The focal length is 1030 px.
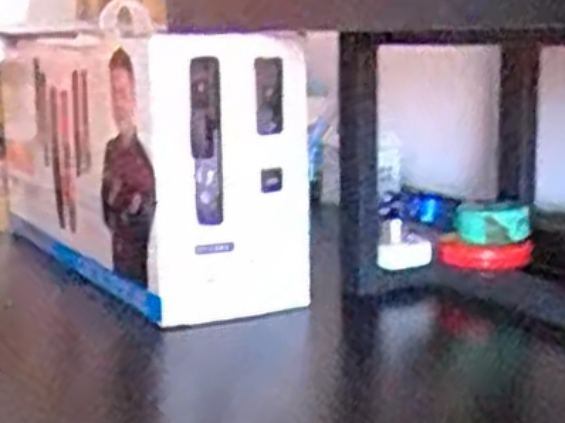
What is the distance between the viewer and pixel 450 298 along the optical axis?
2.968 ft

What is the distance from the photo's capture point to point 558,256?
2.959 ft

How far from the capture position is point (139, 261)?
2.797ft

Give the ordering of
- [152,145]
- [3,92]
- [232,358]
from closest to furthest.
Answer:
1. [152,145]
2. [232,358]
3. [3,92]

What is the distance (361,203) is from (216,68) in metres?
0.21

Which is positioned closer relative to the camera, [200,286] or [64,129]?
[200,286]

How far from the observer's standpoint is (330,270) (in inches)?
37.99

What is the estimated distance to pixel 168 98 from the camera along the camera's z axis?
2.629 feet

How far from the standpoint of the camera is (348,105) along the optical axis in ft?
3.07

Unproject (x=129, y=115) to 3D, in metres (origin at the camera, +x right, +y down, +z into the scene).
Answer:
(-0.121, -0.076, 0.829)

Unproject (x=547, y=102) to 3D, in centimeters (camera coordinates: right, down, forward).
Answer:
(27.6, -11.3, 106.9)

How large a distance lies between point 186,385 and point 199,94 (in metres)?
0.26

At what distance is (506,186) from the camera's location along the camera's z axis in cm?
103.8

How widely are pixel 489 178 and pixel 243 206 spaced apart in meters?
0.33

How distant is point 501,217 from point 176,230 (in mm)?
296

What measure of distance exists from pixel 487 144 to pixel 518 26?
0.34m

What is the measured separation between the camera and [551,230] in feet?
3.09

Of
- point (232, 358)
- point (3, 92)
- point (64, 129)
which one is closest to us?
point (232, 358)

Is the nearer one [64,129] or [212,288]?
[212,288]

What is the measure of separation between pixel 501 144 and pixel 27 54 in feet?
1.60

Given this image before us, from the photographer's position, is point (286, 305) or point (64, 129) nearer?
point (286, 305)

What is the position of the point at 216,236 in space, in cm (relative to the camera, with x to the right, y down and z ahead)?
(-5.3, 2.0, 83.1)

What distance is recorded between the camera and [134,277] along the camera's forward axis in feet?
2.83
